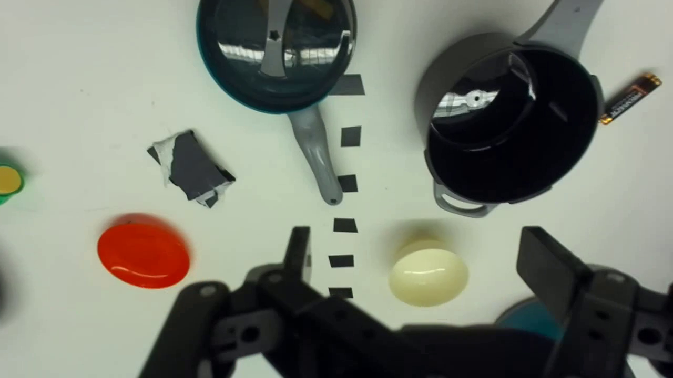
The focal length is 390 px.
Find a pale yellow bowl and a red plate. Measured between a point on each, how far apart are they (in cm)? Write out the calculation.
Pale yellow bowl: pixel (428, 279), depth ~ 42.9 cm
Red plate: pixel (143, 254), depth ~ 42.4 cm
Gap in the image plane ~ 31.6 cm
Depth gap = 42.9 - 42.4 = 0.5 cm
Distance = sqrt(gap in the image plane**2 + depth gap**2) = sqrt(31.6**2 + 0.5**2) = 31.6 cm
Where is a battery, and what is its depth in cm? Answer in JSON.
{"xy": [631, 98], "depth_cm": 31.7}
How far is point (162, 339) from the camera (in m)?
0.091
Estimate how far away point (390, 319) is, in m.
0.487
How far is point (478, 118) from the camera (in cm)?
33.4
